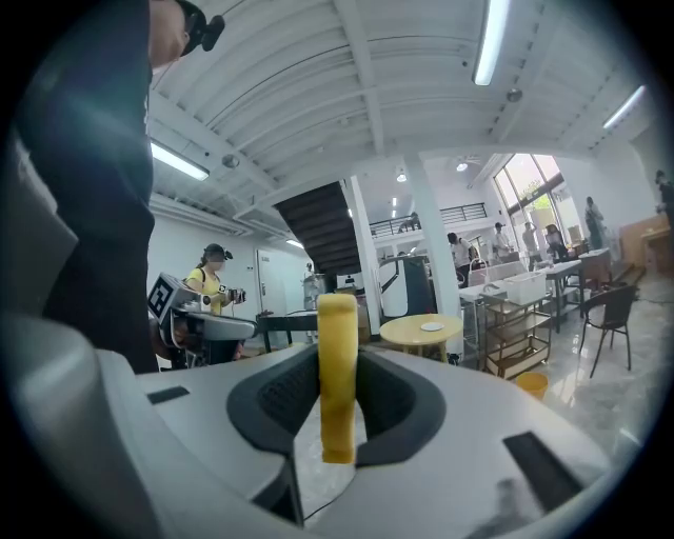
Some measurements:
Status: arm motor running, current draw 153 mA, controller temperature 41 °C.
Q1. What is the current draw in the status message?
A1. 153 mA

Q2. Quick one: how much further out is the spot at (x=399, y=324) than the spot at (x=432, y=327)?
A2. 0.25 meters

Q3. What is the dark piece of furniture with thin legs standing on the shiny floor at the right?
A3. It is a chair.

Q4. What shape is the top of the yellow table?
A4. Round

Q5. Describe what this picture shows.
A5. A gripper holds a yellow object in a bright white room with people, tables, a chair and a shelved cart in the background.

